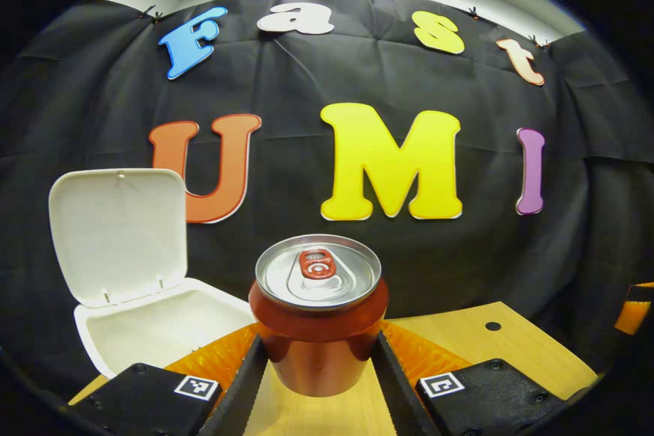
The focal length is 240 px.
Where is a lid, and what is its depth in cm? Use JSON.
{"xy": [319, 268], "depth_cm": 10.2}
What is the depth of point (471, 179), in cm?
51.2
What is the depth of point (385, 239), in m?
0.54
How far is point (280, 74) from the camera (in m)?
0.49
